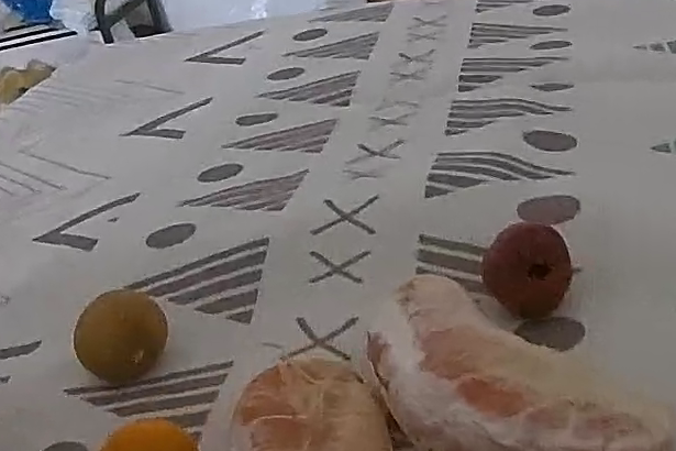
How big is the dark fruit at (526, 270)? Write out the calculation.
Physical size: about 2.5 cm
Edge pixels: (507, 309), (549, 225)
Size in pixels = sqrt((549 - 507)^2 + (309 - 225)^2) = 94 px
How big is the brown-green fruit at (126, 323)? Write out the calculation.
Physical size: about 2.7 cm
Edge pixels: (96, 375), (144, 294)
Size in pixels = sqrt((144 - 96)^2 + (375 - 294)^2) = 94 px
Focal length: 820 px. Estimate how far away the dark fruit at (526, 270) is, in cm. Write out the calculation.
Depth = focal length * physical size / size in pixels = 820 * 2.5 / 94 = 21.8 cm
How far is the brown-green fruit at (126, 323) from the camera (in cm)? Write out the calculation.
Depth = focal length * physical size / size in pixels = 820 * 2.7 / 94 = 23.6 cm
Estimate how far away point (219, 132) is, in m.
0.346
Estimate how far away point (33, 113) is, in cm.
43.8
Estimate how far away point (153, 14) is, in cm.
178.1
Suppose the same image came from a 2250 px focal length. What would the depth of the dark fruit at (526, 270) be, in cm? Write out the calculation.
Depth = focal length * physical size / size in pixels = 2250 * 2.5 / 94 = 59.8 cm
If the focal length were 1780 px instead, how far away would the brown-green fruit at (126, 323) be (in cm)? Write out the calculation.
Depth = focal length * physical size / size in pixels = 1780 * 2.7 / 94 = 51.1 cm
